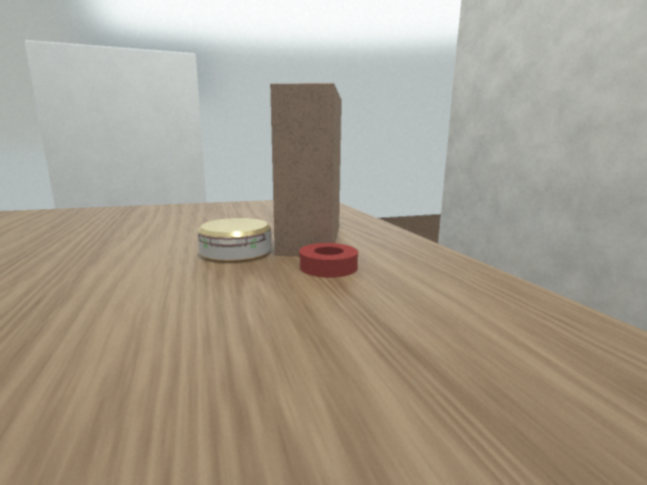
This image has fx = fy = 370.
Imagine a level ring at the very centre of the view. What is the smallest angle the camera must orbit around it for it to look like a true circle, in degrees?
75

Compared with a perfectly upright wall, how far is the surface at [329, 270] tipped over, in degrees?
0

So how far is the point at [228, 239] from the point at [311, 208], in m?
0.10

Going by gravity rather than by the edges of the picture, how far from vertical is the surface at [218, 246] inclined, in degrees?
0

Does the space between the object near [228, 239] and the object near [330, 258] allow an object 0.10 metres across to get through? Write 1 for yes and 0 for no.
0

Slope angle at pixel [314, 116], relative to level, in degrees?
90

